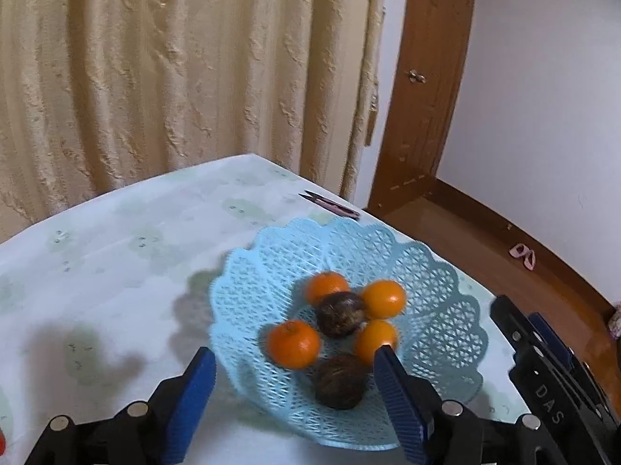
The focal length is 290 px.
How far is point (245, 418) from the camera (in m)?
0.19
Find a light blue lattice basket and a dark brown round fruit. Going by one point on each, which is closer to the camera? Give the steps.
Light blue lattice basket: at (259, 288), depth ~ 24.6 cm
Dark brown round fruit: at (341, 312), depth ~ 21.9 cm
Depths: 21.9 < 24.6
Closer: dark brown round fruit
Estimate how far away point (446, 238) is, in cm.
183.0
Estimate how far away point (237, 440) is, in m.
0.17
